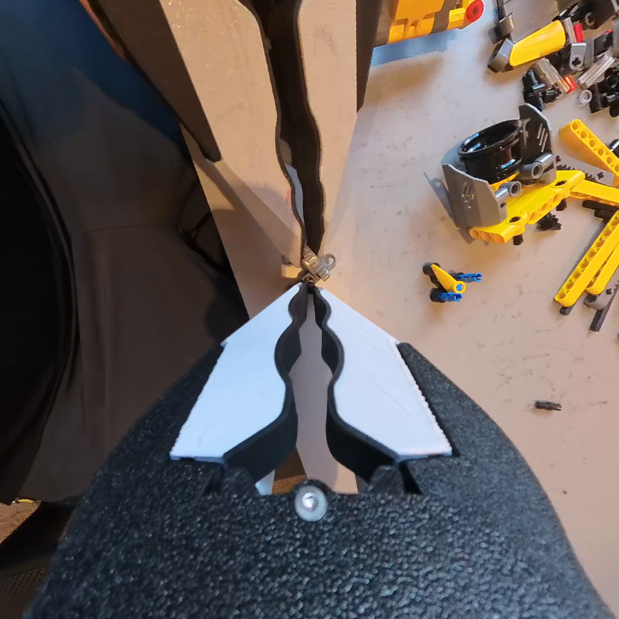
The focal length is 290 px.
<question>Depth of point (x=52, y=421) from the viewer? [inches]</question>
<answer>9.4 in.</answer>
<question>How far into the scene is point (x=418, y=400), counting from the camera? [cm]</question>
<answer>7.6 cm.</answer>
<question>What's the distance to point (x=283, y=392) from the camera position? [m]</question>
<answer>0.078 m.</answer>
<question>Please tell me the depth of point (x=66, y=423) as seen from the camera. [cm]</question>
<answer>24.1 cm.</answer>
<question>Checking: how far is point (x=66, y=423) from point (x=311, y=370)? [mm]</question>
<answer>222 mm.</answer>
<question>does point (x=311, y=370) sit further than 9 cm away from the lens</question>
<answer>Yes.</answer>
